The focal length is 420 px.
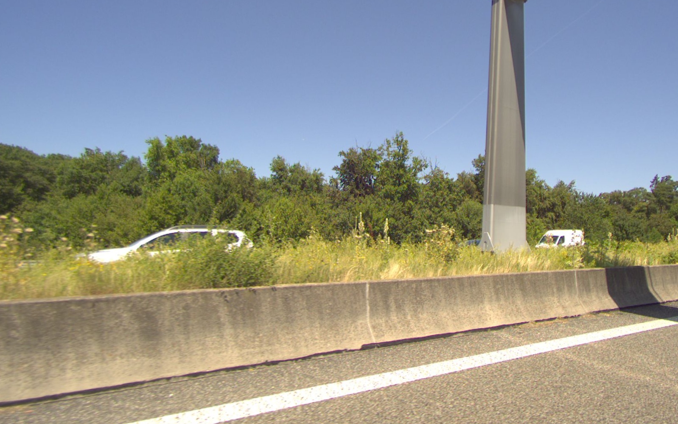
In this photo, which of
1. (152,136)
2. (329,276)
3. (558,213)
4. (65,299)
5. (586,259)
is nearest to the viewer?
(65,299)

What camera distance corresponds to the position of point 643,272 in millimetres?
8674

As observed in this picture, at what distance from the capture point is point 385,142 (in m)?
61.8

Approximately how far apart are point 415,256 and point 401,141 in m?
52.7

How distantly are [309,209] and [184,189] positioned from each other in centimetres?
1398

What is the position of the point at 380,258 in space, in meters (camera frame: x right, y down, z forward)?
(0.72, 0.77, 7.16)

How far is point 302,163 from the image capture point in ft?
191

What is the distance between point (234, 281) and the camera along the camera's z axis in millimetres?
4634

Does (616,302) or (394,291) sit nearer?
(394,291)

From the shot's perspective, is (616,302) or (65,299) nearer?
(65,299)

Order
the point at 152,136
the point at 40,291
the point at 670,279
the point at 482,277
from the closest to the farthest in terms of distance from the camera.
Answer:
the point at 40,291 < the point at 482,277 < the point at 670,279 < the point at 152,136

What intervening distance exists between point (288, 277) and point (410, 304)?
1.72 m

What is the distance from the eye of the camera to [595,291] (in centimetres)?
767

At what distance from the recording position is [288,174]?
191 feet

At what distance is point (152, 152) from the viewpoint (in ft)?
197

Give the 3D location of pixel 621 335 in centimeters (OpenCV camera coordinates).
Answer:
(399, 167, 564)

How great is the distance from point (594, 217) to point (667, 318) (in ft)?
216

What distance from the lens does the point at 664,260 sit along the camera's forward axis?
31.7 ft

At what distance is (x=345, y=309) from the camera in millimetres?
5101

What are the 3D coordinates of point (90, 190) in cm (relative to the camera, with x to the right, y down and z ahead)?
(-3461, -280, 6055)

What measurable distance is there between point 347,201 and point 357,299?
47.4 m

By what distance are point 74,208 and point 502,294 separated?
54.9 meters

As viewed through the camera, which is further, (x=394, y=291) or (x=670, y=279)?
(x=670, y=279)
